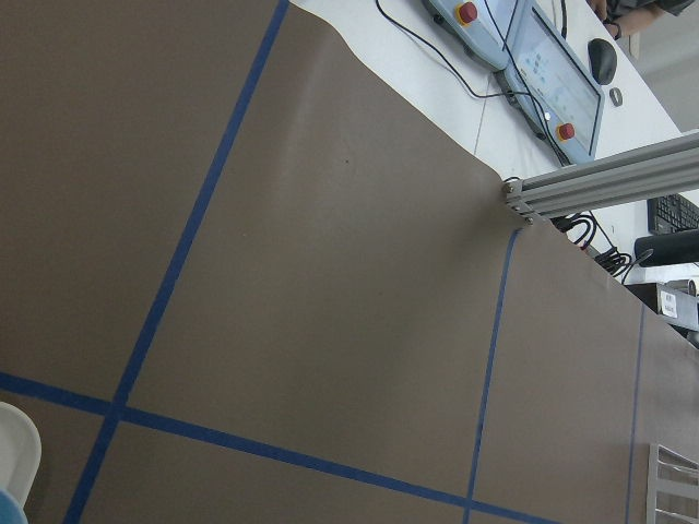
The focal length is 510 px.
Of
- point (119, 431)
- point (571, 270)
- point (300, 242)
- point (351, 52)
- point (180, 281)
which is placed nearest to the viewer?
point (119, 431)

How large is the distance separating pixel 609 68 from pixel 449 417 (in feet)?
3.18

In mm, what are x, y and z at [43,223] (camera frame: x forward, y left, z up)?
(341, 207, 28)

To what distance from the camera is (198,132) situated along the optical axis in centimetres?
41.8

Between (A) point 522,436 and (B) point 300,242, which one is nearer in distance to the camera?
(B) point 300,242

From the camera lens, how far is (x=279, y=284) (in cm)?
45.0

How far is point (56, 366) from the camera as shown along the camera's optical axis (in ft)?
1.10

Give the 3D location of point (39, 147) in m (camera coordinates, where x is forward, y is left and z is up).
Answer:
(0.345, 0.211, 0.080)

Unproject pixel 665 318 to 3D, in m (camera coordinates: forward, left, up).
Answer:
(1.067, -0.665, -0.112)

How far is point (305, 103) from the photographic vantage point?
0.49m

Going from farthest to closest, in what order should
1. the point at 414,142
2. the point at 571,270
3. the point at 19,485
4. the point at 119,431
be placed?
the point at 571,270, the point at 414,142, the point at 119,431, the point at 19,485

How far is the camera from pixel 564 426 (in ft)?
2.33

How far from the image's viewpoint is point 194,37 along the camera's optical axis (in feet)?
1.40

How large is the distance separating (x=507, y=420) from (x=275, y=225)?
39.0 centimetres

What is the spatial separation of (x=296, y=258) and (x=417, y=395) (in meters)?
0.20

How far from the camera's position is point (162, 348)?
0.38 meters

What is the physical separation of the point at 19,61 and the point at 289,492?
386mm

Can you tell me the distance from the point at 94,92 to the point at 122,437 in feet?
0.82

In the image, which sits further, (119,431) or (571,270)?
(571,270)

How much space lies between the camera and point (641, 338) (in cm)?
90.0

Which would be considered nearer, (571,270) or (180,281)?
(180,281)

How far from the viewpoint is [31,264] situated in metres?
0.33

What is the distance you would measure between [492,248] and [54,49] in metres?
0.51
